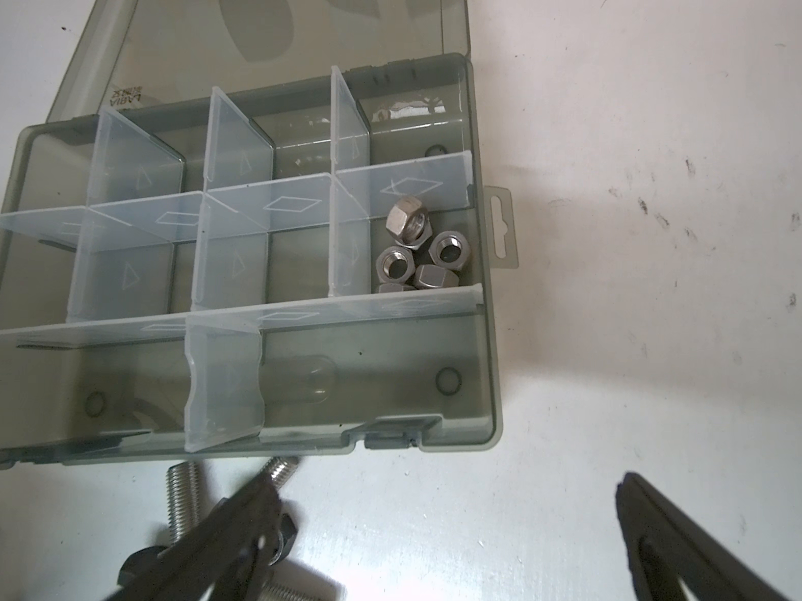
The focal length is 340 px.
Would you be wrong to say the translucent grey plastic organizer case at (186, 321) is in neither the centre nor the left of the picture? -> yes
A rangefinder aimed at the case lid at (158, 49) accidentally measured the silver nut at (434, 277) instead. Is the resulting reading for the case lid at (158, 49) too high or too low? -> too low
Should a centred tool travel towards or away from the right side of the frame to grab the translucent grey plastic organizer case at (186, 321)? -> away from
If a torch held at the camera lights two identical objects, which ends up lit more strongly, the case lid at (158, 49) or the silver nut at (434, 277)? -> the silver nut
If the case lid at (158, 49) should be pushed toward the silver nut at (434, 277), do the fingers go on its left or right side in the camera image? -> left
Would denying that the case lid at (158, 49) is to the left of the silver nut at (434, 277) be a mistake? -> yes
